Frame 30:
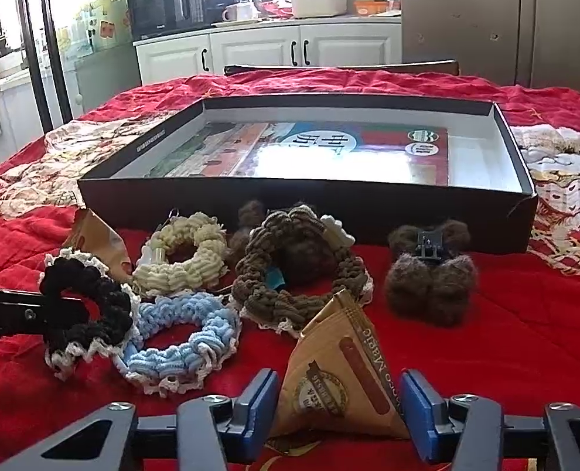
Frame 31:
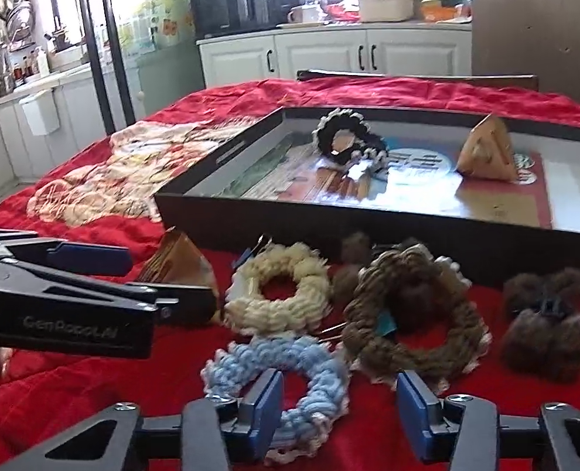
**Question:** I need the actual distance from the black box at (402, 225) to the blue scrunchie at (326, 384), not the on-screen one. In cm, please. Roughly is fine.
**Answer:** 10cm

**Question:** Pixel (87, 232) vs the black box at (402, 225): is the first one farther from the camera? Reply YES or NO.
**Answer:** YES

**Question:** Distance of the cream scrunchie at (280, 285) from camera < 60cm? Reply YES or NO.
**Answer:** YES

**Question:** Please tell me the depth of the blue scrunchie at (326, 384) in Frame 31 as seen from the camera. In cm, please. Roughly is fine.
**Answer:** 17cm

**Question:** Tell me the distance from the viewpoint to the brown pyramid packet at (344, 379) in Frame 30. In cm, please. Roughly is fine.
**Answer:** 13cm

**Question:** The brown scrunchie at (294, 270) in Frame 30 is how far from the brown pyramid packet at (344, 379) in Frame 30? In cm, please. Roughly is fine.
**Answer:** 11cm

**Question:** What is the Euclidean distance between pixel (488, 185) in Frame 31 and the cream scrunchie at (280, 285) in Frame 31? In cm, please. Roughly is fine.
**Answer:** 19cm

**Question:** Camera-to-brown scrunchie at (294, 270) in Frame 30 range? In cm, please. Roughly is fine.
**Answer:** 23cm

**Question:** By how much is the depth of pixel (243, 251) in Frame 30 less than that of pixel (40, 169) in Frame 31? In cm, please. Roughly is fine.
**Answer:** 275cm

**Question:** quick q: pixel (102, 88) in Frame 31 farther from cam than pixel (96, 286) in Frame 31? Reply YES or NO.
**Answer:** YES

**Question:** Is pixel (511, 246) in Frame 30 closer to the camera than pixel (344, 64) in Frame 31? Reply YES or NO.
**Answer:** YES

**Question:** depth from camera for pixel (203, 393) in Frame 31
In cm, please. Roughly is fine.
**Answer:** 19cm

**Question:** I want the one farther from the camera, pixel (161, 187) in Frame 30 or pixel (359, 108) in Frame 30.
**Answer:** Pixel (359, 108) in Frame 30

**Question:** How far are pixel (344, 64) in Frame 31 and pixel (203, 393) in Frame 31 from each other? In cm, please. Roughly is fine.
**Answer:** 188cm

